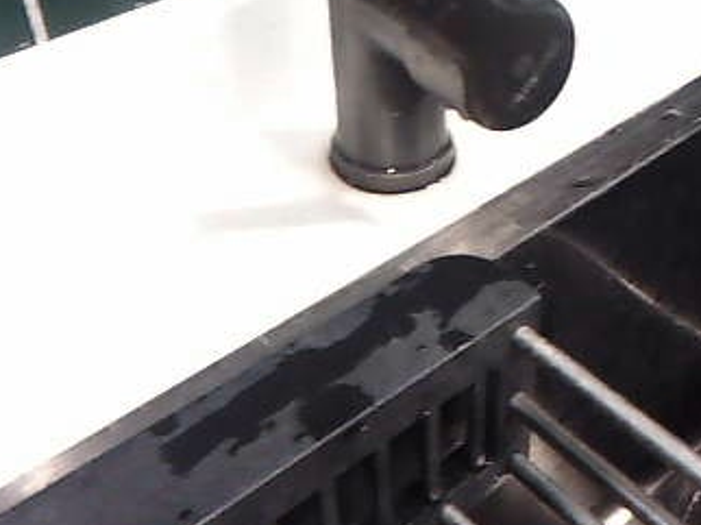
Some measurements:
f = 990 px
Input: distance camera the spot at (x=14, y=138)
(Unit: inches)
Output: 13.6 inches
Input: Determine the additional camera distance of the spot at (x=577, y=90) over the spot at (x=355, y=27). (Unit: inches)
Output: 3.6 inches
Input: Measure how far the spot at (x=514, y=319) and the spot at (x=355, y=27) are from each other. (Unit: inches)
Output: 4.2 inches
Input: Which of these two is further from the camera: the spot at (x=255, y=9), the spot at (x=514, y=319)?
Output: The spot at (x=255, y=9)
Input: How much distance separates the camera from the spot at (x=277, y=22), in inches?
Output: 15.3 inches
Input: For this image, determine the depth of the spot at (x=175, y=295). (Unit: inches)
Output: 13.1 inches
Input: Next, the distance between the spot at (x=255, y=9) and the spot at (x=277, y=22). (Unit: inches)
Output: 0.5 inches
Input: how far apart the spot at (x=14, y=138) and the spot at (x=577, y=90)
(Unit: inches)
Output: 8.8 inches
